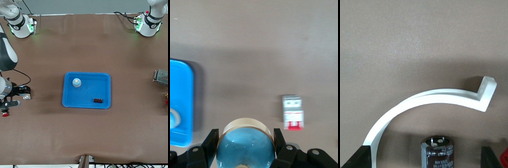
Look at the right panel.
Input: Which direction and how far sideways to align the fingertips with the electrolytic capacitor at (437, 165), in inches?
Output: Right by 0.4 in.
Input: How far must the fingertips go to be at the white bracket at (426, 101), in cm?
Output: 5.0 cm.
